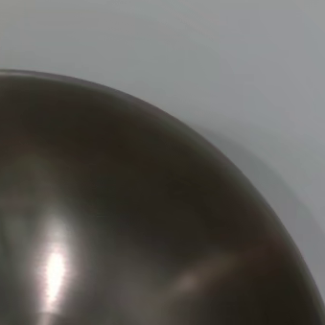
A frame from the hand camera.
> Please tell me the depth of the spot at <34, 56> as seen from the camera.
28.5 centimetres
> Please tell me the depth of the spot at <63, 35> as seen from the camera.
28.8 centimetres
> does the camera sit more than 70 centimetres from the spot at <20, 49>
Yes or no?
No
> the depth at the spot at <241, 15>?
29.3 centimetres
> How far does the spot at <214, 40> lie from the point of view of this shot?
28.7 centimetres
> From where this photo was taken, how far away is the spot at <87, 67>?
28.1 centimetres
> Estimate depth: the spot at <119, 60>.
28.3 centimetres
